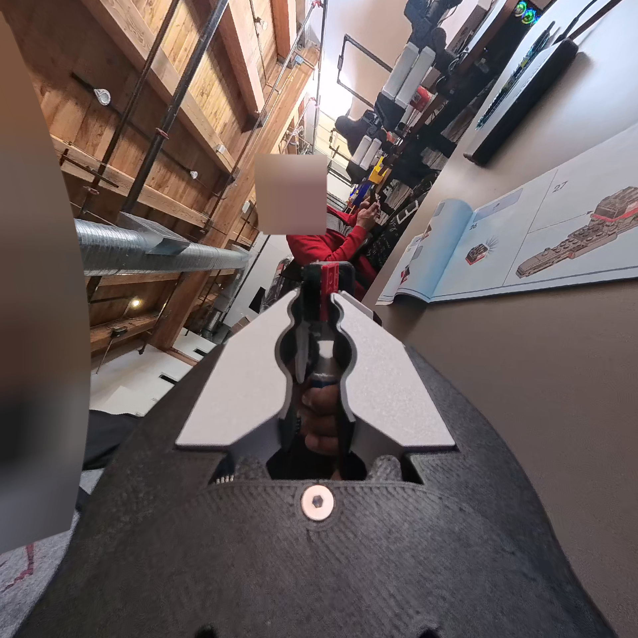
Operator: Work out how far the spot at pixel <602, 409> is from the camera's viewpoint. Give it in cm. No need to be exact. Number only.
Robot: 12
Operator: Next, the distance between the spot at pixel <255, 388> and the spot at pixel <143, 433>. Give it in cm. No need to be exact. Number only.
Robot: 3
Operator: At what distance from the camera does the spot at pixel <108, 168> appear in cm? No need to be exact. Number only.
Robot: 264
Operator: Tell me the distance from the viewpoint to the spot at pixel <538, 414>. Give it in cm. No need to be exact. Number only.
Robot: 14
Operator: Quick check: how far is the spot at pixel <108, 168> from the spot at pixel <150, 422> in cm? No need to be exact. Number only.
Robot: 362
Operator: Which has the larger distance to the camera, the spot at pixel <354, 181> or the spot at pixel <150, 422>?
Robot: spot at pixel <354, 181>
